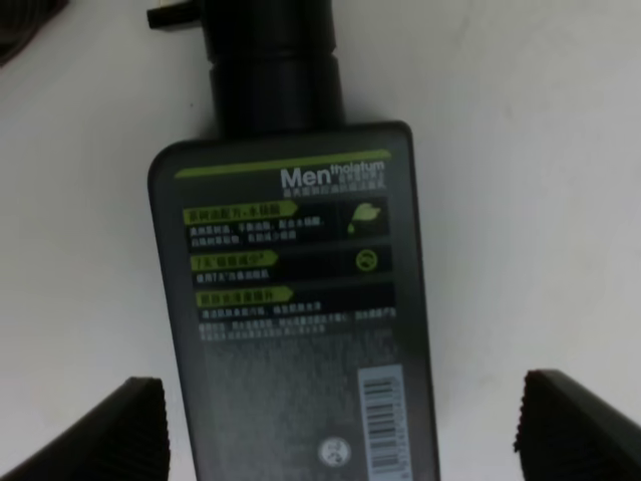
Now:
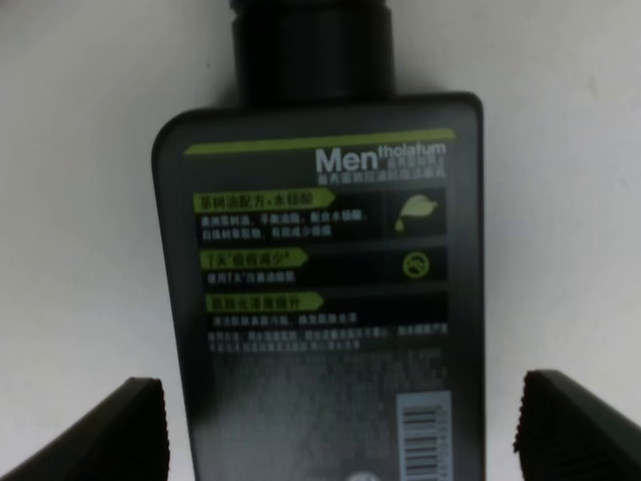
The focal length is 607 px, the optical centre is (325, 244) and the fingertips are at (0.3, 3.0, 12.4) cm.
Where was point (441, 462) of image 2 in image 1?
[398, 426]
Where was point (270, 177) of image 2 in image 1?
[245, 193]
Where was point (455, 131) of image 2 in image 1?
[391, 151]
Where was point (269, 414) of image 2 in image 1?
[252, 392]
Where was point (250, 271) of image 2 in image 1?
[231, 271]
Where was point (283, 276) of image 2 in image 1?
[259, 274]
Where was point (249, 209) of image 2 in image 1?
[228, 220]
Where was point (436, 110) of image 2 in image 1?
[375, 136]
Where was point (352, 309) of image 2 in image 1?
[316, 299]
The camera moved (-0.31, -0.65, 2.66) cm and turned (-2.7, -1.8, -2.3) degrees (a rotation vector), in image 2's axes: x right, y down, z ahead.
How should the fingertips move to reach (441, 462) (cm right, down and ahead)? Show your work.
Match in image 1: (398, 426)
Lens distortion: small
Without the rotation = (398, 426) rotated by (2.7, 1.8, 2.3) degrees = (410, 399)
Shift in y = 399 − 462 = -63 px
Pixels from centre = 399 − 244 = 155 px
Depth = (focal length × move down − pixels from centre × move ahead) / shift = (607 × (-0.65) − 155 × 2.66) / (-63) = (-394.55 − 412.3) / (-63) = -806.85 / (-63) = 12.8 cm
Right of the camera = (x − centre x) × depth / focal length = (441 − 325) × 12.8 / 607 = 2.4 cm
Down from the camera = (y − centre y) × depth / focal length = (462 − 244) × 12.8 / 607 = 4.6 cm
From the fingertips = (right, down, depth) − fingertips = (2.4, 4.6, 12.8) − (0.3, 3.0, 12.4) = (2.1, 1.6, 0.4) cm
Between the fingers? maybe
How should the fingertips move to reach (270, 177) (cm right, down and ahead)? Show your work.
Match in image 1: (245, 193)
Lens distortion: small
Without the rotation = (245, 193) rotated by (2.7, 1.8, 2.3) degrees = (267, 161)
Shift in y = 161 − 177 = -16 px
Pixels from centre = 161 − 244 = -83 px
Depth = (focal length × move down − pixels from centre × move ahead) / shift = (607 × (-0.65) − (-83) × 2.66) / (-16) = (-394.55 − (-220.78)) / (-16) = -173.77 / (-16) = 10.9 cm
Right of the camera = (x − centre x) × depth / focal length = (270 − 325) × 10.9 / 607 = -1.0 cm
Down from the camera = (y − centre y) × depth / focal length = (177 − 244) × 10.9 / 607 = -1.2 cm
From the fingertips = (right, down, depth) − fingertips = (-1.0, -1.2, 10.9) − (0.3, 3.0, 12.4) = (-1.3, -4.2, -1.5) cm
Between the fingers? no
